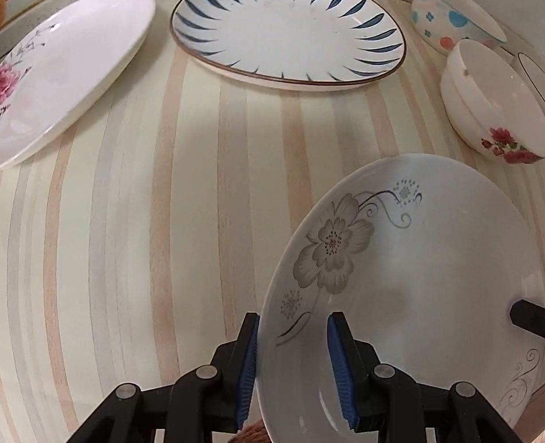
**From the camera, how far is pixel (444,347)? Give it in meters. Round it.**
about 0.13m

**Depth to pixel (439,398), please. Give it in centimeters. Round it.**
about 6cm

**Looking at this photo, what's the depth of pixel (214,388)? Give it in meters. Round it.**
about 0.07m

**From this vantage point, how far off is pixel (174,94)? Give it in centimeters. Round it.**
about 16cm

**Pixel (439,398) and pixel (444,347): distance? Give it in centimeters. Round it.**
about 9cm

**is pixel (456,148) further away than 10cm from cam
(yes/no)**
yes

